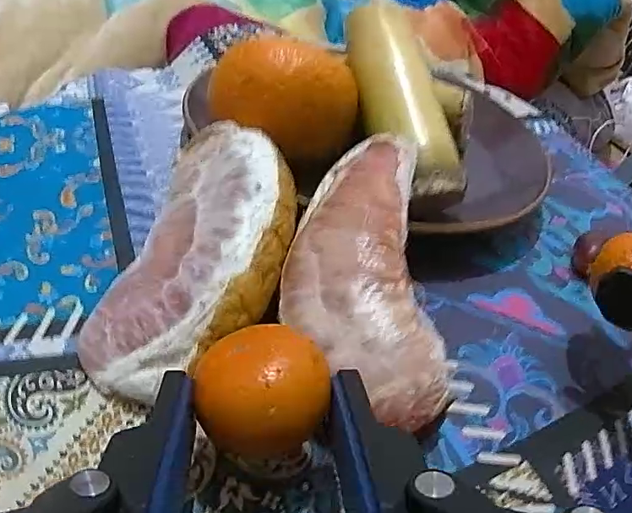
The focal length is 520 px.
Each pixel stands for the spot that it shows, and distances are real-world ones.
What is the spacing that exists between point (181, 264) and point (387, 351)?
0.212 ft

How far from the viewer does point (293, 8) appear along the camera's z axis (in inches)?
21.44

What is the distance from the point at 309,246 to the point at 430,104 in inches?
3.85

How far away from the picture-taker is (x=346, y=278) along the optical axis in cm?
15.2

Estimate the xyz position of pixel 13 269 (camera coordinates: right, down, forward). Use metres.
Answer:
(-0.112, 0.005, 0.170)

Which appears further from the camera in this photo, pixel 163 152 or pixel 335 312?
pixel 163 152

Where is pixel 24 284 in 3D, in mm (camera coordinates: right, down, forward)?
(-105, 10, 167)

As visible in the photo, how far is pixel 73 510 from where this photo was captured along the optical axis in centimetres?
6.6

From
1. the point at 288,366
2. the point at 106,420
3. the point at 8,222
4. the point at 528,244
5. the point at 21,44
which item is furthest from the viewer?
the point at 21,44

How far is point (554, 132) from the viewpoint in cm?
34.5

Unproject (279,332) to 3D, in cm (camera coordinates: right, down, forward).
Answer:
(-0.8, 1.8, 12.0)

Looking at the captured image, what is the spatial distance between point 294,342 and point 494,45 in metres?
0.647

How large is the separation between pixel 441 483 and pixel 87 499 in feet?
0.188

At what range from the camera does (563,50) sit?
61.4cm

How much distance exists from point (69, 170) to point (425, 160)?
0.525 feet

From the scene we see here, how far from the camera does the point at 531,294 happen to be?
0.686ft

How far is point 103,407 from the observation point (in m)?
0.139

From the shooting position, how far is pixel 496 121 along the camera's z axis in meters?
0.298

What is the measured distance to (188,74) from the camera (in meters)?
0.404

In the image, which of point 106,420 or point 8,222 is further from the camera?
point 8,222

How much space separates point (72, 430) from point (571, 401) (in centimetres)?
16.6

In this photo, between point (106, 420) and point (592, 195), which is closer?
point (106, 420)

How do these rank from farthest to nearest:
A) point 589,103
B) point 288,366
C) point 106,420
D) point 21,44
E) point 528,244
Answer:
point 589,103 > point 21,44 > point 528,244 > point 106,420 > point 288,366
